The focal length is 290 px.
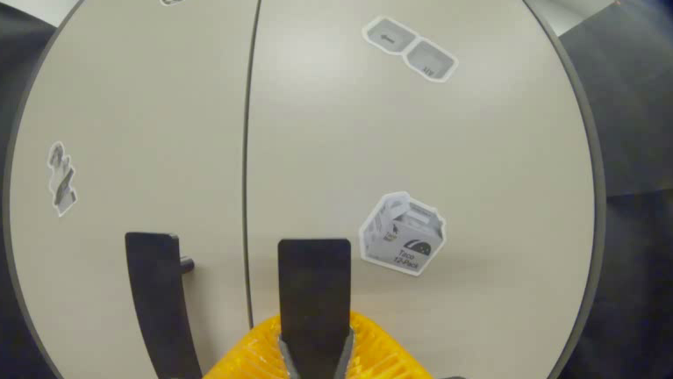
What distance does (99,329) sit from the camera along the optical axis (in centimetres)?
12.9

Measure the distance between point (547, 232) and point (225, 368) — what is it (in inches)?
8.03

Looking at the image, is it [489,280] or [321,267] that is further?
[489,280]

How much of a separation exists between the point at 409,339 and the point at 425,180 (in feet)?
0.342

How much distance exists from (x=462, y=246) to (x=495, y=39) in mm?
177

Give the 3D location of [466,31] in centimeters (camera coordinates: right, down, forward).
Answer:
(9.9, -13.4, 16.2)

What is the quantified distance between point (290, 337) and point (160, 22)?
0.262 metres

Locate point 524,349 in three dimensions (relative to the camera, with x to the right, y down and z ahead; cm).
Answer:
(14.7, 13.2, 14.3)

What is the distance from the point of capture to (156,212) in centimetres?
14.0

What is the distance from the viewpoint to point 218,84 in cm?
14.9

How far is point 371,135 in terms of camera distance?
0.149 metres

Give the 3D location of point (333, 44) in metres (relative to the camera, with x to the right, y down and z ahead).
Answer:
(0.000, -0.103, 0.155)

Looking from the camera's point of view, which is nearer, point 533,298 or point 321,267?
point 321,267

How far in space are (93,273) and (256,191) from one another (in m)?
0.143

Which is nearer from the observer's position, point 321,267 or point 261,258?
point 321,267

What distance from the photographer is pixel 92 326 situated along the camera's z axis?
128 mm

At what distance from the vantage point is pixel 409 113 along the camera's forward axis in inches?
5.98

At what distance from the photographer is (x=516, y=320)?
144mm

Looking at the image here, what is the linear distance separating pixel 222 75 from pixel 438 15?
0.534 feet

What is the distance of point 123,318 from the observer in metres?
0.133

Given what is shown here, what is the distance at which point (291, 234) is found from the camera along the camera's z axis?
14.2 cm
